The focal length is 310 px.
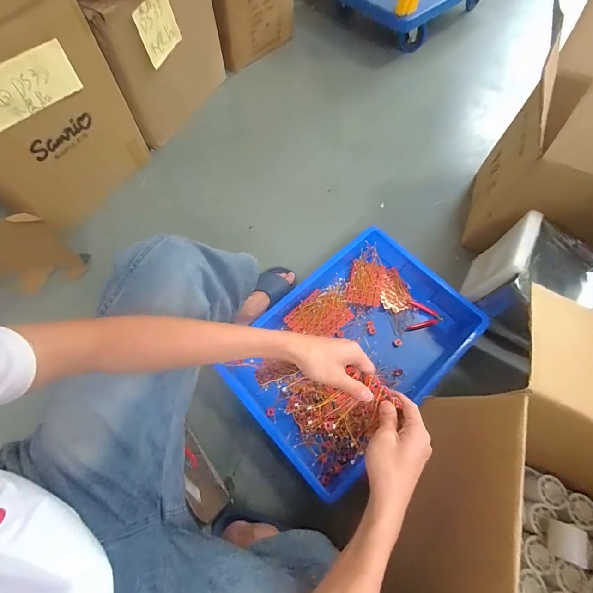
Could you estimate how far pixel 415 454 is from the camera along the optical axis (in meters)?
0.335

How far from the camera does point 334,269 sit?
2.918ft

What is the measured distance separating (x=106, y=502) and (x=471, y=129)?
165.7 centimetres

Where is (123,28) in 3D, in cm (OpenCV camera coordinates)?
(-52.0, -80.2, 92.3)

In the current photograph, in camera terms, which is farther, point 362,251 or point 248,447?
point 362,251

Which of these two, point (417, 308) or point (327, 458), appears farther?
point (417, 308)

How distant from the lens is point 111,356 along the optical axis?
0.338 meters

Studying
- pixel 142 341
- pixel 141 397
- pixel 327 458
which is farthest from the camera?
pixel 327 458

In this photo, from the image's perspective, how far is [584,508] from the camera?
584 mm

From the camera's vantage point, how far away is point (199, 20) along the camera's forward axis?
3.575 ft

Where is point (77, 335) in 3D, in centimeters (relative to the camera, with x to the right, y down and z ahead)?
(-22.9, 4.1, 32.2)

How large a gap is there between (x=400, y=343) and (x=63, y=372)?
763mm

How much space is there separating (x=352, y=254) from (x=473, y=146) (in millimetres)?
810

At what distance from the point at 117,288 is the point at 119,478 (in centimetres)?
24.6

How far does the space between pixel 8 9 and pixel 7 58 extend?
9.2cm

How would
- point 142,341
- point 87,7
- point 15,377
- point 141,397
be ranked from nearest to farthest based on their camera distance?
point 15,377, point 142,341, point 141,397, point 87,7

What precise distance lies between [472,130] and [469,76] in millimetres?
839

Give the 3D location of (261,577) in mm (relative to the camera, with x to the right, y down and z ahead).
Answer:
(-40, 325, 356)

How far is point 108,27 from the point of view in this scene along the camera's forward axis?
89.6cm

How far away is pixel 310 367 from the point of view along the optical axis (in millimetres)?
385

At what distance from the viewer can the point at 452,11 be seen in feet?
5.491

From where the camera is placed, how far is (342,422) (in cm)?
75.0

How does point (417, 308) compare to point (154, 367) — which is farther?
point (417, 308)
